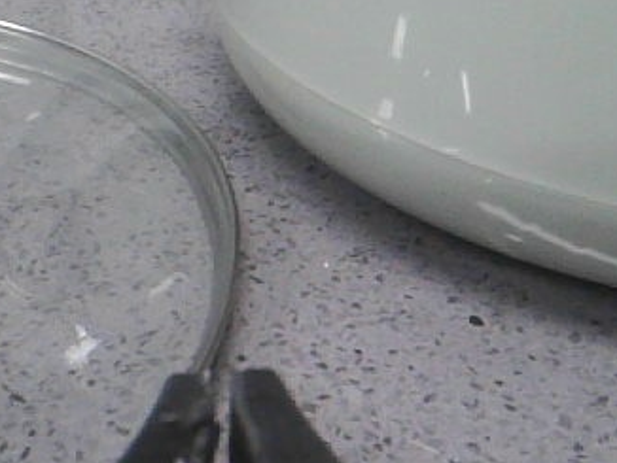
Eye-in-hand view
### Guess how far the point at 455,388 is from the lens. I need it in centimeters. Tell me briefly.
Approximately 19.7 cm.

### Guess how far the point at 610,250 is from the lens. I need it in centimeters. Tell me briefly.
Approximately 19.3 cm.

### Guess how far the point at 553,333 is from the lens. I need it in centimeters. Tell me briefly.
Approximately 21.4 cm.

